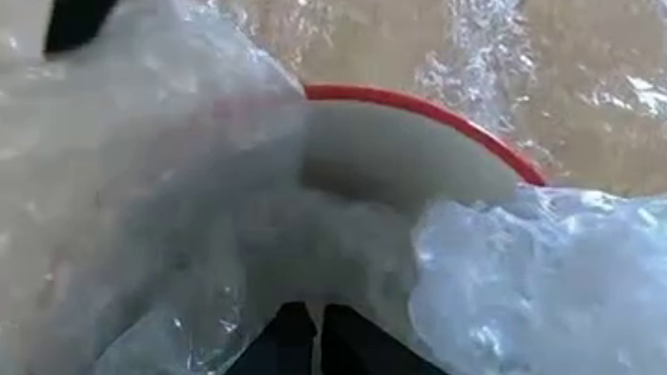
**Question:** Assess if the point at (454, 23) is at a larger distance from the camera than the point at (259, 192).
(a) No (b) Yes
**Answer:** b

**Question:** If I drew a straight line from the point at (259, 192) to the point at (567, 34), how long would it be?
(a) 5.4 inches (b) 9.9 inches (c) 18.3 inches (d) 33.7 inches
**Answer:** a

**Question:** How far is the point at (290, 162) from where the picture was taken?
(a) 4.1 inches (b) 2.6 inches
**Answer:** a

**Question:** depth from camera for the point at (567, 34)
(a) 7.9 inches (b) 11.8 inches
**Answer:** a

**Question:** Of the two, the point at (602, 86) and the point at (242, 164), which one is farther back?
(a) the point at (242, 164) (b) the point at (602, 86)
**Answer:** b

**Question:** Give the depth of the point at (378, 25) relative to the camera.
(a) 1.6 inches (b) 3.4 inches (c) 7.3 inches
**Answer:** c

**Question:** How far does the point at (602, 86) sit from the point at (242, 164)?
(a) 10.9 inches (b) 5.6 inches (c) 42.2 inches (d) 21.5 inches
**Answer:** b

